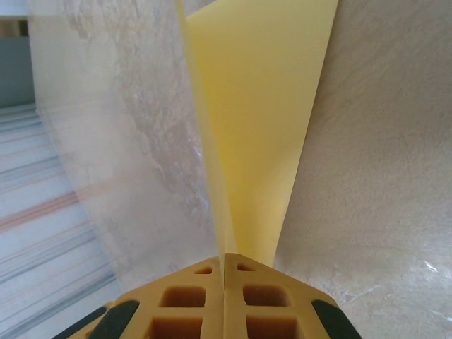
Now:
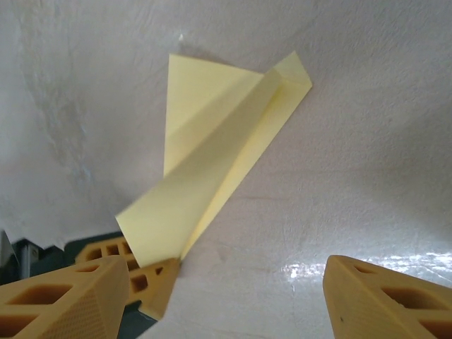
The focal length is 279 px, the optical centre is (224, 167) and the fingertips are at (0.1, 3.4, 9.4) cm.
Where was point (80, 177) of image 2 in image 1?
[194, 205]
